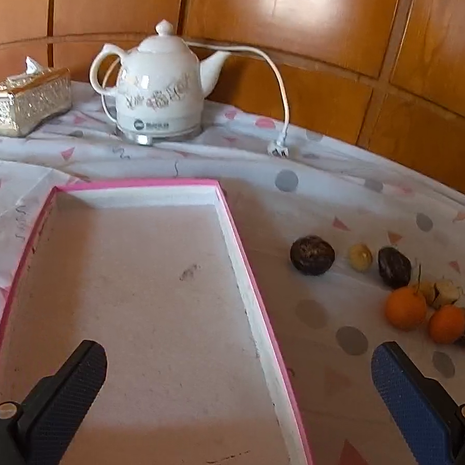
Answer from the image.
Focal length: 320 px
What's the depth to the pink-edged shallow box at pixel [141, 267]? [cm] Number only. 27.3
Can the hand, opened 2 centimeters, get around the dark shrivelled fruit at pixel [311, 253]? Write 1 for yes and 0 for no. 0
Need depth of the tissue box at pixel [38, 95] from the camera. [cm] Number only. 46.6
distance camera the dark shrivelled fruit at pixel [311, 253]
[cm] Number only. 29.4
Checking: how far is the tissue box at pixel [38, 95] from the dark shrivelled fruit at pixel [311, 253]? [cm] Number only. 56.6
